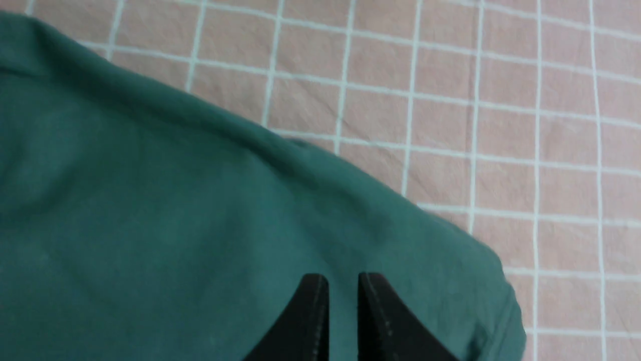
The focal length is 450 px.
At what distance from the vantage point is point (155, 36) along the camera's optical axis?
0.910 feet

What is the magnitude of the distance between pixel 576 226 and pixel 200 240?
0.834 ft

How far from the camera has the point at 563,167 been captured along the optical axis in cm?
32.7

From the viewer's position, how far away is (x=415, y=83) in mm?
312

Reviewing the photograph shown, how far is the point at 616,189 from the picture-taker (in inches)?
13.14

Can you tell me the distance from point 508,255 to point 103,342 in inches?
9.89

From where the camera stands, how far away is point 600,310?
1.028 feet

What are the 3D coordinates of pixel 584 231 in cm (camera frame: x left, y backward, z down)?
(-17.9, -32.2, 3.0)

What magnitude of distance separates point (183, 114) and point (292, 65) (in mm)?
79

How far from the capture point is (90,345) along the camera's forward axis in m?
0.24

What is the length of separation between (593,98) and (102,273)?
0.35 meters

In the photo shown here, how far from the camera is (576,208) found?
323 mm

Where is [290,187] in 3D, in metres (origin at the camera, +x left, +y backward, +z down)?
(0.023, -0.265, -0.001)

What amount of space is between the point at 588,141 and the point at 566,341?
0.472 ft

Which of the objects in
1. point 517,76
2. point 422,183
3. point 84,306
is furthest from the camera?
point 517,76

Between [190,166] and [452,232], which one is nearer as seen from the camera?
[190,166]

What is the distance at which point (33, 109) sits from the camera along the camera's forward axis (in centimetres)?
24.4

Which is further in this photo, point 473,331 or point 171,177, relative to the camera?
point 473,331

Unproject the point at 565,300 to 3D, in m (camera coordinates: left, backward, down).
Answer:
(-0.159, -0.309, 0.076)

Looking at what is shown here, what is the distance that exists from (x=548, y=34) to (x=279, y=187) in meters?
0.24

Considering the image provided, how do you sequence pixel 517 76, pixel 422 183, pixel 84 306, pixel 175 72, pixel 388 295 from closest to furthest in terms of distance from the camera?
pixel 388 295 < pixel 84 306 < pixel 175 72 < pixel 422 183 < pixel 517 76

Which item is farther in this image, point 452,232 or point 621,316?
point 621,316

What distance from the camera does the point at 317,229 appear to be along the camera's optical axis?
0.886 feet
